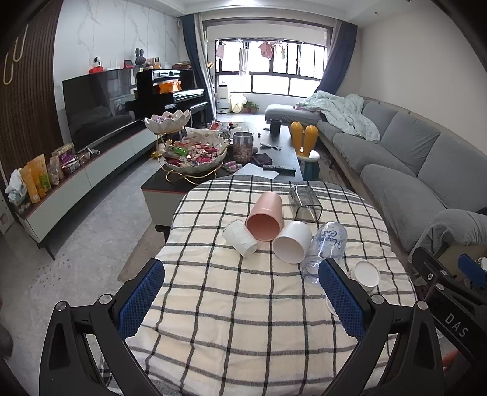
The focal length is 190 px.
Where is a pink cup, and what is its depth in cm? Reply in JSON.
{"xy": [264, 220], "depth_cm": 37.8}
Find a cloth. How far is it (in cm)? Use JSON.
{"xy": [230, 323], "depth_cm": 25.5}
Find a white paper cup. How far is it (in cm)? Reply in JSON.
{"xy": [291, 244], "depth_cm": 32.6}
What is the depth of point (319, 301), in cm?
28.2
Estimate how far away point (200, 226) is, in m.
0.431
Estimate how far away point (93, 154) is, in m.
1.197
